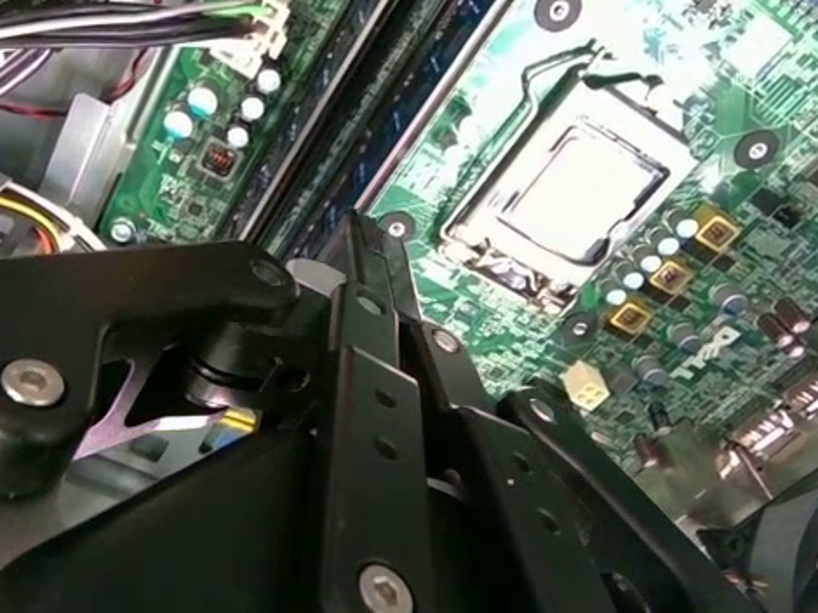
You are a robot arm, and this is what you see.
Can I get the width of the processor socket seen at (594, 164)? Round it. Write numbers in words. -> seven centimetres
